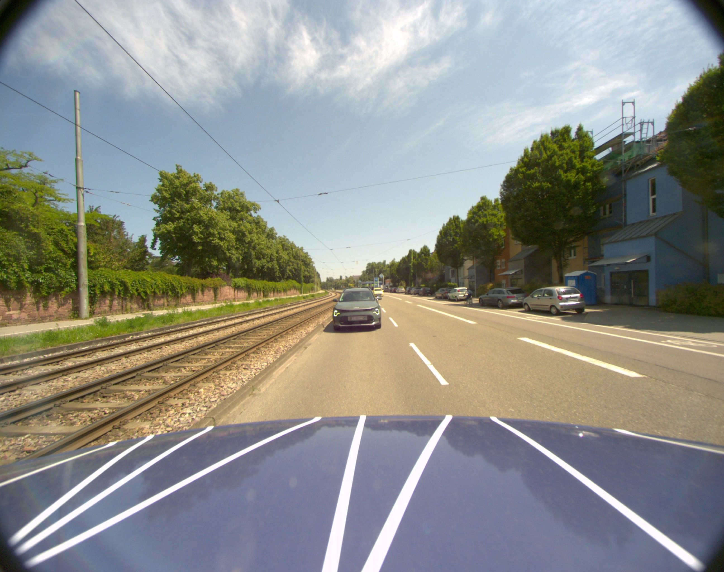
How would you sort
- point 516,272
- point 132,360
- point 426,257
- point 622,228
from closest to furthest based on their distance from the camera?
point 132,360, point 622,228, point 516,272, point 426,257

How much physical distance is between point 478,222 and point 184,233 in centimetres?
3330

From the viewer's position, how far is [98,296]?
14.1 m

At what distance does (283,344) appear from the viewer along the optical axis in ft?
26.5

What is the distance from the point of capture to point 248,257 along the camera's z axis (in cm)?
4025

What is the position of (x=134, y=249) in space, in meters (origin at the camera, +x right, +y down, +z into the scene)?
(-24.54, -4.18, 27.23)

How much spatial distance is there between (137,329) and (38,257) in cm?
666

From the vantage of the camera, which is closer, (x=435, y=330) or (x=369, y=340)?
(x=369, y=340)

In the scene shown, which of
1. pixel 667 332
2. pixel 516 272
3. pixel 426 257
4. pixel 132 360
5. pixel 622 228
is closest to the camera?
pixel 132 360

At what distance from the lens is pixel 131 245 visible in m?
28.6

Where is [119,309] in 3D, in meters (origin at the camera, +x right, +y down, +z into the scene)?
(-14.90, 1.28, 15.53)

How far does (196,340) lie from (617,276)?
76.6 ft

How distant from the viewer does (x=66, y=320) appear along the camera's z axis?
12634 mm

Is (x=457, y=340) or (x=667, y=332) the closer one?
(x=457, y=340)

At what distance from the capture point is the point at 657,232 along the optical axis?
1359cm

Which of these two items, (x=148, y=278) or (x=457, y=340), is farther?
(x=148, y=278)

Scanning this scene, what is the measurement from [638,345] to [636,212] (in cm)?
1444

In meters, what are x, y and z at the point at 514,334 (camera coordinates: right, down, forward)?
(4.96, 1.48, 8.32)

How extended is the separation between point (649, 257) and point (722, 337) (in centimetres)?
787

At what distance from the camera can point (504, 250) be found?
31.0 meters

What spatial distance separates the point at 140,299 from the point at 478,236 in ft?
105

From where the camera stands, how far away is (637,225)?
15.8 metres

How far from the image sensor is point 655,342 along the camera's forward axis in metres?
7.45
